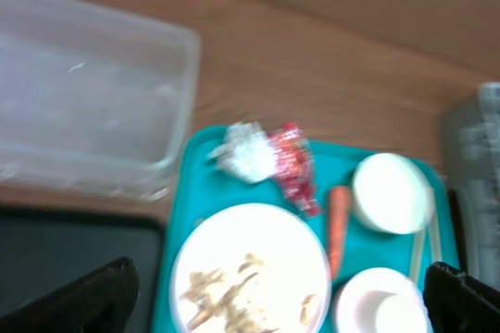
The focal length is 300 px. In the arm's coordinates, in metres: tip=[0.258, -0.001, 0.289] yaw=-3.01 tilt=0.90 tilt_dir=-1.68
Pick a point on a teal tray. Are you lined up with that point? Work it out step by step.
Teal tray: pixel (210, 191)
Going straight down, the gripper lands at: (210, 289)
Error right in the picture ≈ -0.011 m
Error up in the picture ≈ 0.123 m
Picture right, in the arm's axes = (cos(yaw), sin(yaw)) = (cos(-3.01), sin(-3.01)) = (-0.991, -0.131)
Picture up, in the arm's axes = (-sin(yaw), cos(yaw)) = (0.131, -0.991)
Move = error right × picture right + error up × picture up = -0.011 × (-0.991, -0.131) + 0.123 × (0.131, -0.991) = (0.027, -0.120) m
New position = tip + move = (0.258, -0.001) + (0.027, -0.120) = (0.285, -0.121) m
Length of the move = √(0.027² + (-0.120)²) = 0.123 m
Lined up (within 0.02 m)? 0.123 ≥ 0.02, so no
